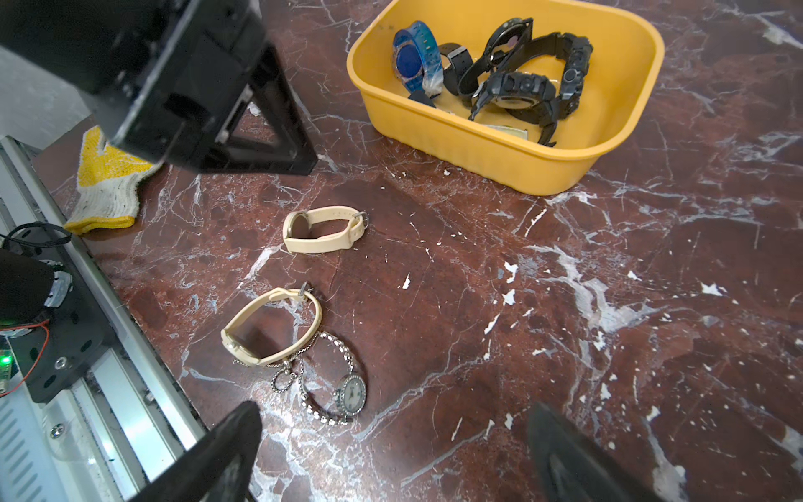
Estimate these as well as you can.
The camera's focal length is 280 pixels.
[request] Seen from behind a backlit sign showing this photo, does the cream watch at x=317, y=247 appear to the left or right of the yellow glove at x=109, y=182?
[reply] Left
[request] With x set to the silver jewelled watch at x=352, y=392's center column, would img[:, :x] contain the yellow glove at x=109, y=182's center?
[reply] Yes
